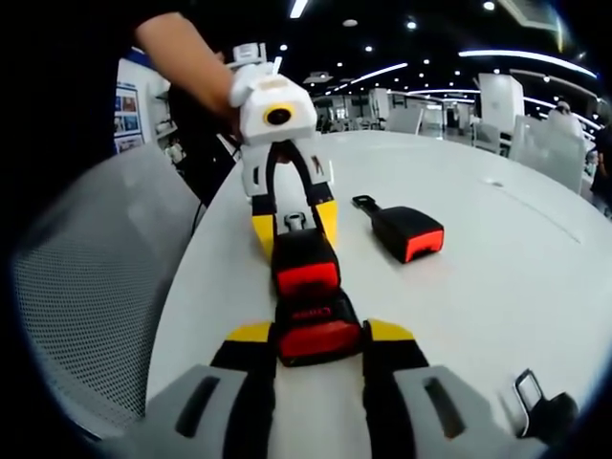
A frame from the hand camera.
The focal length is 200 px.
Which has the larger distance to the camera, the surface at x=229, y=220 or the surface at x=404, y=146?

The surface at x=404, y=146

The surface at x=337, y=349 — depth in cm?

10 cm

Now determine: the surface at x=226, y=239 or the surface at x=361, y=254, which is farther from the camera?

The surface at x=226, y=239

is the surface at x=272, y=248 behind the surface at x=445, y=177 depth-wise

No

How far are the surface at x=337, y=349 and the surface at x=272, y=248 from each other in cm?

12 cm

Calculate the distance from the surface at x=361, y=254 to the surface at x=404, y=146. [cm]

69 cm

